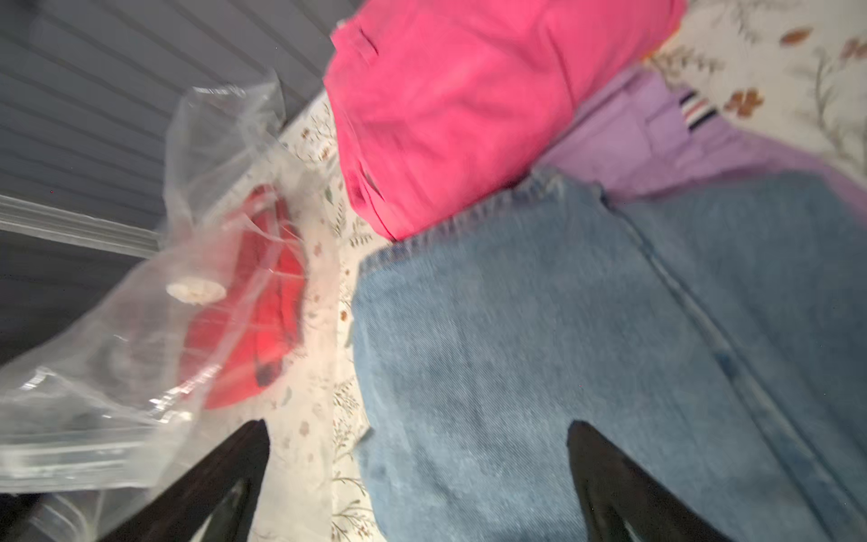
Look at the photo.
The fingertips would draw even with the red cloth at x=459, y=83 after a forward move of 8 in.
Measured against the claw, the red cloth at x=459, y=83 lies right.
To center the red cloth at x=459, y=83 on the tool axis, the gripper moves 1 in right and 4 in up.
